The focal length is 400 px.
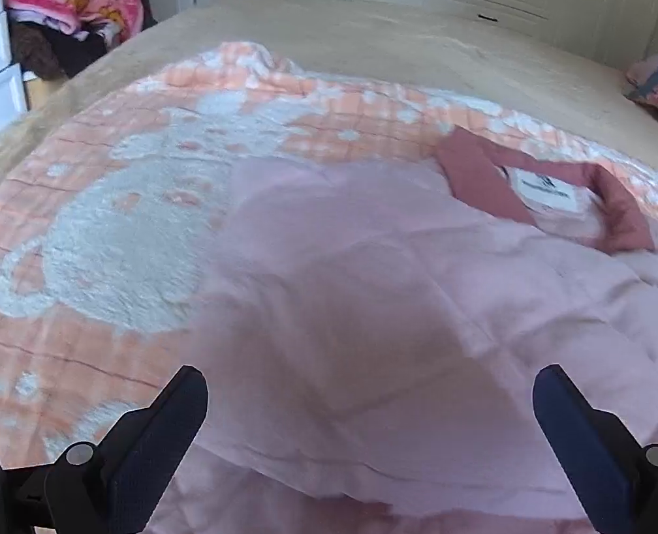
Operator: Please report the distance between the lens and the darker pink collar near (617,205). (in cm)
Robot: 32.6 centimeters
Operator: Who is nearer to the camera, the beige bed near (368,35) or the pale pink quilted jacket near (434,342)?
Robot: the pale pink quilted jacket
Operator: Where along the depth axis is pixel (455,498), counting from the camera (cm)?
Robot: 13.2 centimeters
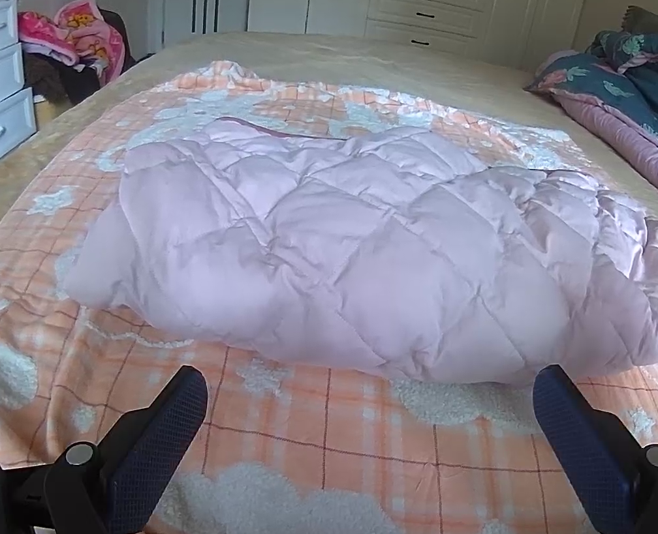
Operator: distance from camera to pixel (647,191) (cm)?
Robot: 68.9 centimeters
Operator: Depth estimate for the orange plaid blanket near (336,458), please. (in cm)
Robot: 23.5 centimeters
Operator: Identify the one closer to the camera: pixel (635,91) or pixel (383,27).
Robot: pixel (635,91)
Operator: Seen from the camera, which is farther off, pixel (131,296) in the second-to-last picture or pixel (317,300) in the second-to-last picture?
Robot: pixel (131,296) in the second-to-last picture
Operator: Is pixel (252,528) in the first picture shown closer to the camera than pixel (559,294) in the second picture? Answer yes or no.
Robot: yes
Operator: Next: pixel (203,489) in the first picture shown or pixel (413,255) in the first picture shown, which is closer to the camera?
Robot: pixel (203,489) in the first picture shown
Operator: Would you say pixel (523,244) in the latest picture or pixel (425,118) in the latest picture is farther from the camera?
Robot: pixel (425,118) in the latest picture
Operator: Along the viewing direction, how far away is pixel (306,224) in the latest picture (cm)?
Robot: 25.1 centimeters
